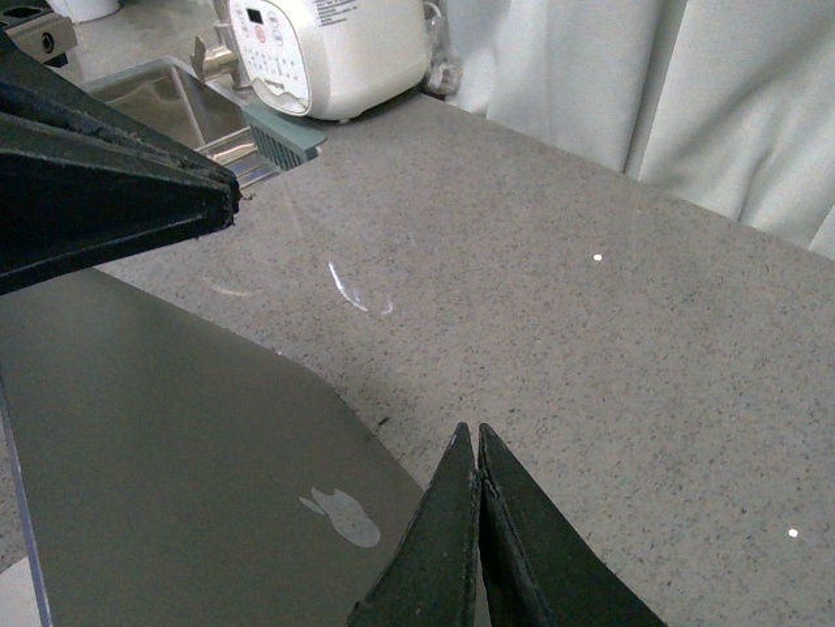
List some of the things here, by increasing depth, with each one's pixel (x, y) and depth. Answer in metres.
1. white curtain: [726, 107]; 0.416 m
2. white container: [322, 59]; 0.583 m
3. metal faucet: [208, 63]; 0.752 m

